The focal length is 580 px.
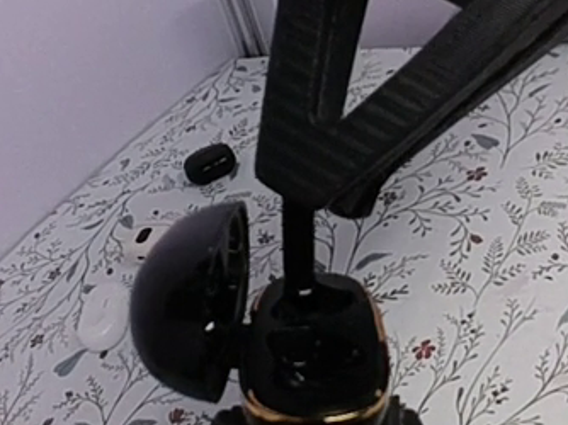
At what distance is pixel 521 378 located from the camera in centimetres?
29.8

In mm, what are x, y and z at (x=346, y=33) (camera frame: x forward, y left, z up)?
(112, -12, 36)

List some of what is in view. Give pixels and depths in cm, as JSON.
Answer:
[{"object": "charging case", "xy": [317, 379], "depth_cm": 7.7}]

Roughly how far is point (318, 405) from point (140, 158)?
63.4 cm

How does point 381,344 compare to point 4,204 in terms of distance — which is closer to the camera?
point 381,344

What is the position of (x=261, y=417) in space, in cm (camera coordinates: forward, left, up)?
(7.5, 0.3, -2.8)

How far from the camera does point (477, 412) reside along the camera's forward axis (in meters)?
0.292

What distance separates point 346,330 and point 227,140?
0.575 metres

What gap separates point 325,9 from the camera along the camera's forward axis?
0.100 m

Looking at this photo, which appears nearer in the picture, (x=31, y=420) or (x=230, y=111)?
(x=31, y=420)

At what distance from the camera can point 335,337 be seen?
0.277ft

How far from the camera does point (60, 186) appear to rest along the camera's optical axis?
0.652 m

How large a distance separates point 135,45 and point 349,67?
0.663 metres

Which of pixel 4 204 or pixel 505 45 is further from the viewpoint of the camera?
pixel 4 204

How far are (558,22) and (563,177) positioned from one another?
1.199ft

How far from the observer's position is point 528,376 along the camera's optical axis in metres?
0.298

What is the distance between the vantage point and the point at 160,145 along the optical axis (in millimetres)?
692

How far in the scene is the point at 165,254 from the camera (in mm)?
86
